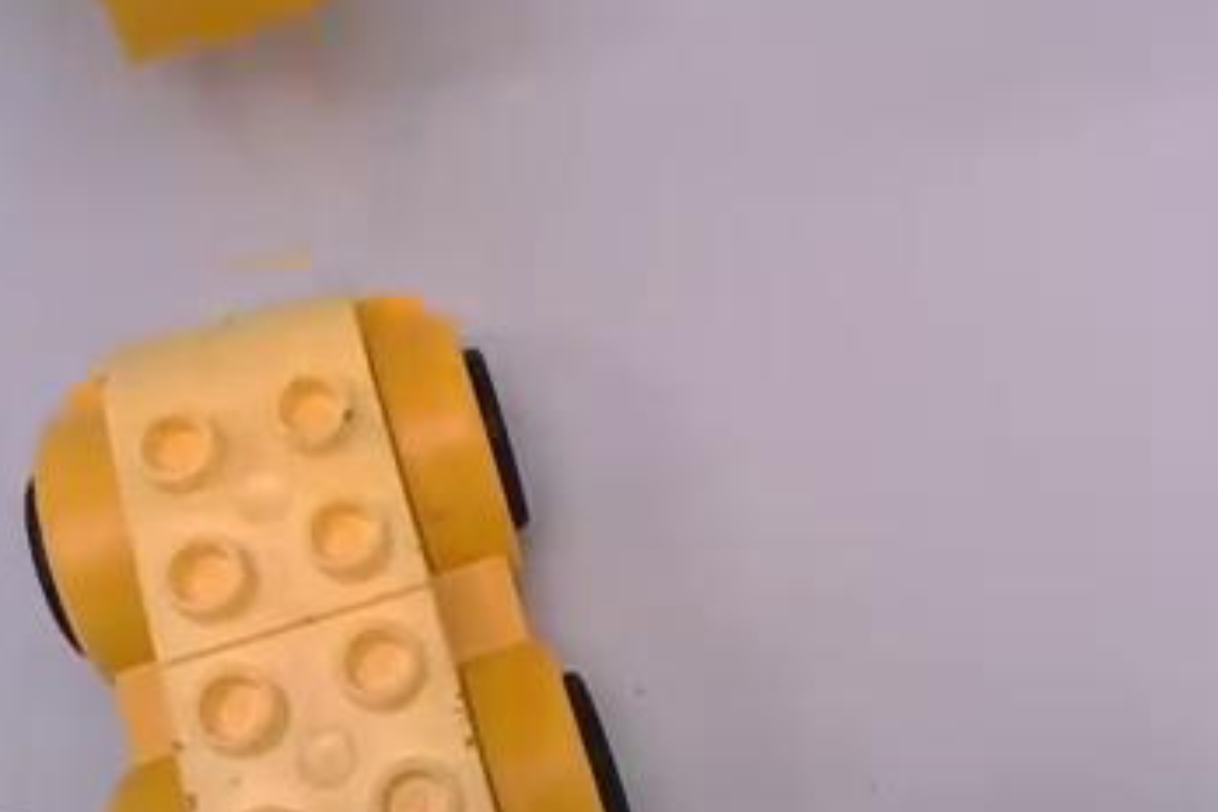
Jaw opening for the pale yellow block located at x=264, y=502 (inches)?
Something like 1.2 in.

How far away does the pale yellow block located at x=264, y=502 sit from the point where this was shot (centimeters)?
Roughly 16.0 cm from the viewpoint.

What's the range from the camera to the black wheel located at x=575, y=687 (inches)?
That's 6.7 in.

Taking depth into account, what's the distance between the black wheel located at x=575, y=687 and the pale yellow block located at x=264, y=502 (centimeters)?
Looks like 4.4 cm.

